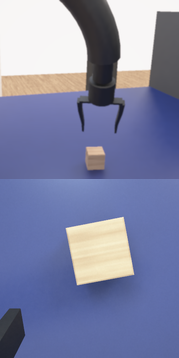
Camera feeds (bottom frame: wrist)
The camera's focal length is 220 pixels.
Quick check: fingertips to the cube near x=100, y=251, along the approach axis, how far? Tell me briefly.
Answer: That'd be 81 mm.
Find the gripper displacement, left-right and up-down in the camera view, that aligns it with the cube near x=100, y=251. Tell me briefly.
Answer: Needs 7 mm to the left and 5 mm up to point at the cube near x=100, y=251.
